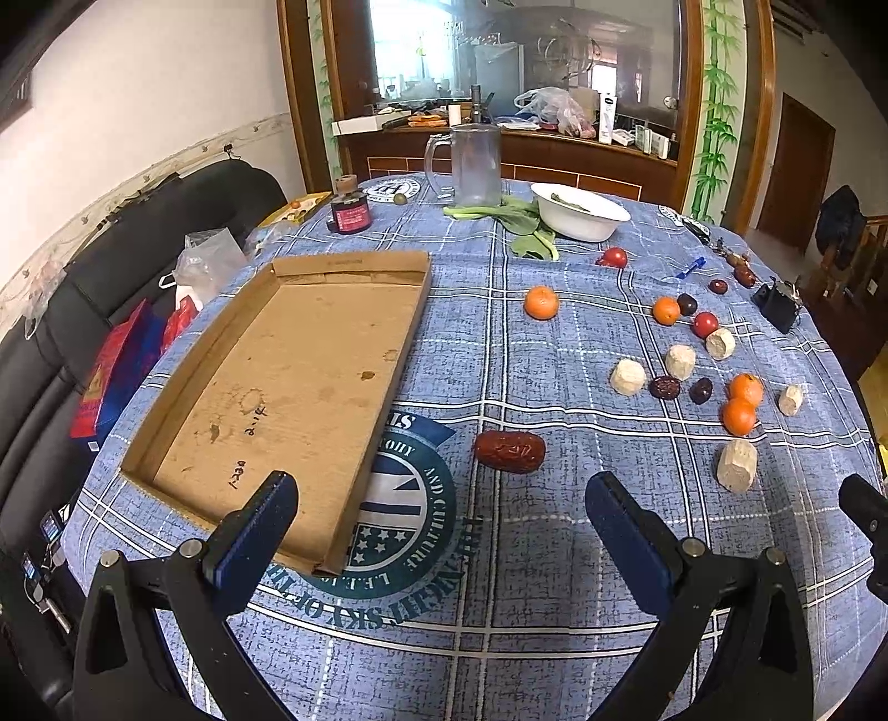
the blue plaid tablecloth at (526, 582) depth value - 159 mm
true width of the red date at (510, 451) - 26 mm
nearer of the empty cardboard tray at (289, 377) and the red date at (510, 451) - The red date
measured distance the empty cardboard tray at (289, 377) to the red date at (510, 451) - 193 mm
